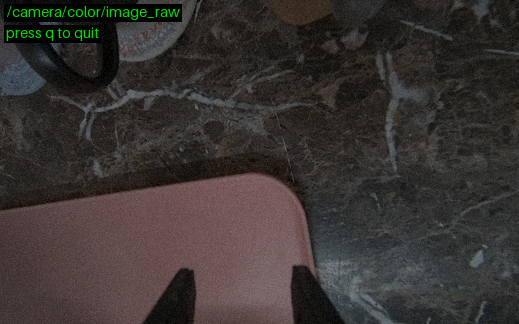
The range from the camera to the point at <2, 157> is 233 millimetres.
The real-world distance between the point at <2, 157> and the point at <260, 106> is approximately 263 millimetres.
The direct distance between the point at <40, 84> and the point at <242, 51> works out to 183 millimetres.
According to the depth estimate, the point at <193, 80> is 183 millimetres from the camera.
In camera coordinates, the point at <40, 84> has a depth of 205 millimetres.
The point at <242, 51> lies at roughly 172 millimetres from the camera.
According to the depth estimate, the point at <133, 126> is 199 millimetres from the camera.
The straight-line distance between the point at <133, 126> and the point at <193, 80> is 64 millimetres.
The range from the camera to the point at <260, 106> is 177 millimetres.
